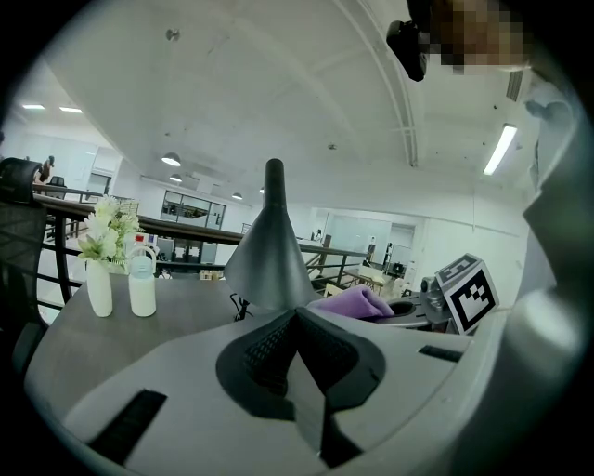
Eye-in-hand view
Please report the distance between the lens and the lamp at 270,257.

about 0.19 m

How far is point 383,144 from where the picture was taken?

about 2.55 m

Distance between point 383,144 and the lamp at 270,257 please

about 3.78 m

